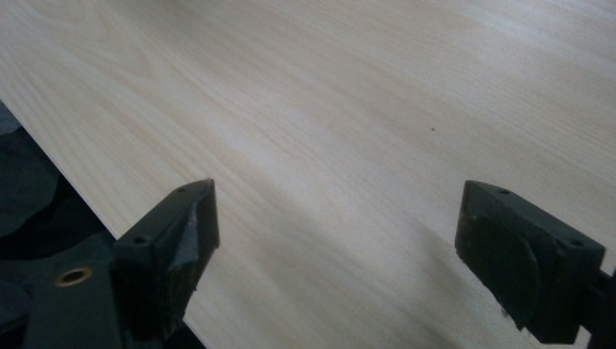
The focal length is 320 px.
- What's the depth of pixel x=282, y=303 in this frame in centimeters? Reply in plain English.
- The z-distance from the camera to pixel x=282, y=303 is 11.7 centimetres.
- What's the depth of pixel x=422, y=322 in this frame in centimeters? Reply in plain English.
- The z-distance from the camera to pixel x=422, y=322 is 10.9 centimetres.
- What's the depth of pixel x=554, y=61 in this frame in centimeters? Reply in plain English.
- The z-distance from the camera to pixel x=554, y=61 is 14.5 centimetres.
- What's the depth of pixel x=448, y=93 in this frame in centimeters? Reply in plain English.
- The z-distance from the camera to pixel x=448, y=93 is 14.4 centimetres.
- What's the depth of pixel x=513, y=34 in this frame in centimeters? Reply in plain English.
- The z-distance from the camera to pixel x=513, y=34 is 15.4 centimetres.
